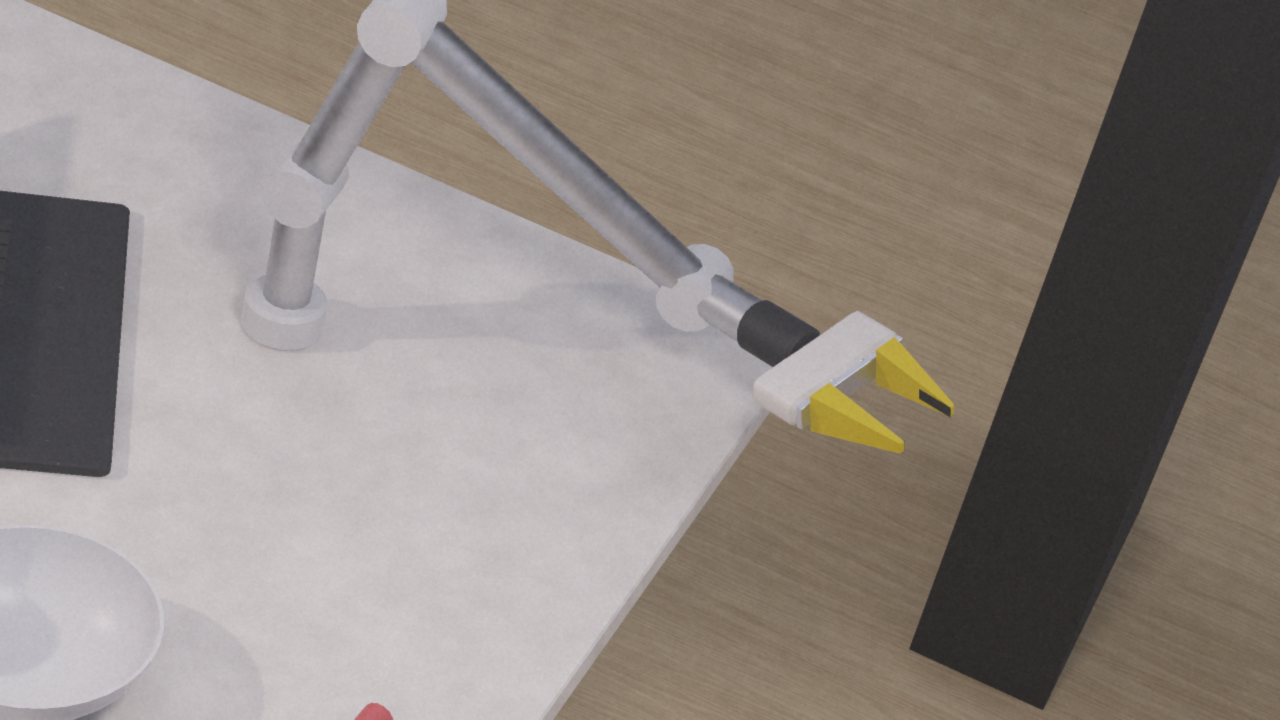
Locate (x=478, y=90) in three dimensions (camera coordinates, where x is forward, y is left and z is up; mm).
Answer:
(2250, 126, 211)

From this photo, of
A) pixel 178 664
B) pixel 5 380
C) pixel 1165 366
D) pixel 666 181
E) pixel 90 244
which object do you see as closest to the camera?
pixel 178 664

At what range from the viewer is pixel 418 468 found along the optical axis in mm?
2320

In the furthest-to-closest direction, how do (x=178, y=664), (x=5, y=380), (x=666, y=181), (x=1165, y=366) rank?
(x=666, y=181), (x=1165, y=366), (x=5, y=380), (x=178, y=664)

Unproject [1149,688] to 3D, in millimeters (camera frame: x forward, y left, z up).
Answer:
(3312, -587, -379)

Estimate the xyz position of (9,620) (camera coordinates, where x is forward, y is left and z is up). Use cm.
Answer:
(208.6, 45.8, -18.9)

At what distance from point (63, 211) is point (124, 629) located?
1.701 feet

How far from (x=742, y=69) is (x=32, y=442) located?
2113 mm

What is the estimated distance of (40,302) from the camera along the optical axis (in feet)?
7.761

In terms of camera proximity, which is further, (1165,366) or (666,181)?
(666,181)

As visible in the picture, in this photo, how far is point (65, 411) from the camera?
7.436 ft

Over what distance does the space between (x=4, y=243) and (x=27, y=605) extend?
0.431 meters

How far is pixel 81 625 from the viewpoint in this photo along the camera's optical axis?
209.3cm

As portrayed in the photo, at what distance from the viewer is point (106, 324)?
7.746 feet

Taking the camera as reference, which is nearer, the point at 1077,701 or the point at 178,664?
the point at 178,664

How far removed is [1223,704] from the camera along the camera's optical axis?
3.316m

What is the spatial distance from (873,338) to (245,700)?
60.8 centimetres

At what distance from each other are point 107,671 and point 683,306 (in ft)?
2.001

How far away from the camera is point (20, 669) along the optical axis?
80.80 inches

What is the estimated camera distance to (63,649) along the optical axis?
81.74 inches

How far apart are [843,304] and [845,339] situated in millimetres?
1435

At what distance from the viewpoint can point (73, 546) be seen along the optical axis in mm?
2101

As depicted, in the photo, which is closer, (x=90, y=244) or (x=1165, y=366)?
(x=90, y=244)
